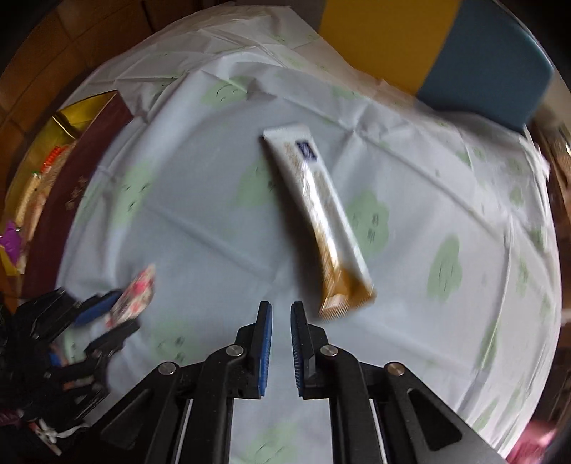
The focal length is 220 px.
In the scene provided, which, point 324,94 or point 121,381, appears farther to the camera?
point 324,94

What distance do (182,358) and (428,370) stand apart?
0.704 ft

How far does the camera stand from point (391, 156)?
0.617ft

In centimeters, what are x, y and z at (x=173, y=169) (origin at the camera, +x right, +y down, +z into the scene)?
(-10.0, -7.5, 18.0)

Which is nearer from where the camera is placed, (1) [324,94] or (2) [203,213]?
(2) [203,213]

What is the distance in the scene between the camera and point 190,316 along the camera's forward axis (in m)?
0.154

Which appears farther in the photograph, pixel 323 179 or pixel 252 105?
pixel 252 105

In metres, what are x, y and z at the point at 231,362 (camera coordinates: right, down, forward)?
(-0.018, 0.041, 0.071)

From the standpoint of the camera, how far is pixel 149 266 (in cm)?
16.1

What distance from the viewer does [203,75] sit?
19.1 centimetres

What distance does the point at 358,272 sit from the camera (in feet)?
0.505

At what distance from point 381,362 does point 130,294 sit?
0.678 ft

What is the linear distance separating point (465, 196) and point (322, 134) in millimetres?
182

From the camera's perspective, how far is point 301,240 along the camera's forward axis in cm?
16.9

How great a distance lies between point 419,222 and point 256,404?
8.31 inches

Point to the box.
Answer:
(89, 149)

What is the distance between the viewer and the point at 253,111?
0.639ft

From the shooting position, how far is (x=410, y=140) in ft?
0.637
